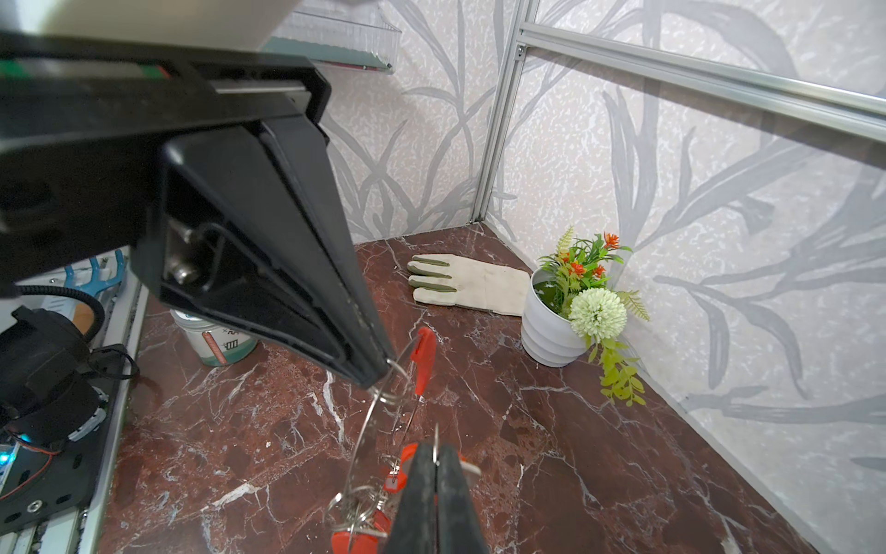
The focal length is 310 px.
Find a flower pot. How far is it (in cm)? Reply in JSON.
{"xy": [552, 343], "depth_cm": 46.9}
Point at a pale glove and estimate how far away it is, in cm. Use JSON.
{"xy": [450, 280], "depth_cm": 62.1}
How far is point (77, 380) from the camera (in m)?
0.341
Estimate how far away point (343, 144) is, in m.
0.633
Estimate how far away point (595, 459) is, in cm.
41.4
